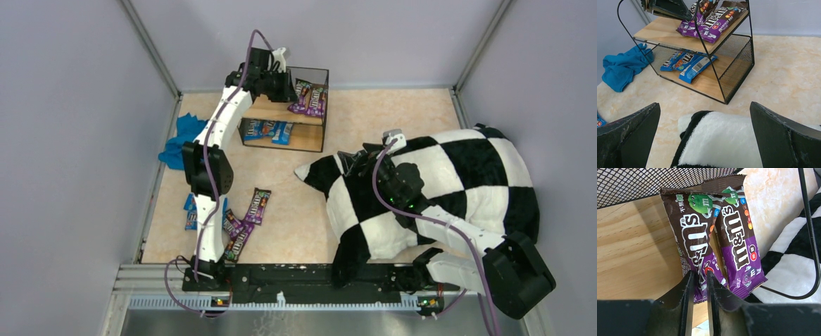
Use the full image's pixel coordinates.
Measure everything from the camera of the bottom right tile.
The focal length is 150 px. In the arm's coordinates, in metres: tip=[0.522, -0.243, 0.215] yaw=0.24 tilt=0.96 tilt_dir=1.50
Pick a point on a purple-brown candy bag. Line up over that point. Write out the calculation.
Purple-brown candy bag: at (694, 238)
Where the gripper would land: (700, 271)
Offset right in the picture ~ -0.014 m
Offset up in the picture ~ 0.030 m
Picture right, in the arm's axes = (cos(yaw), sin(yaw)) = (cos(0.24), sin(0.24)) = (0.971, 0.238)
Picture up, in the arm's axes = (-sin(yaw), cos(yaw)) = (-0.238, 0.971)
Move = offset right * picture right + offset up * picture up = -0.014 * (0.971, 0.238) + 0.030 * (-0.238, 0.971) = (-0.021, 0.026) m
New position = tip + move = (0.522, -0.243) + (-0.021, 0.026) = (0.501, -0.217) m
Distance to move = sqrt((-0.021)**2 + 0.026**2) = 0.033 m
Lined up to begin with (within 0.02 m)? 0.033 >= 0.02, so no
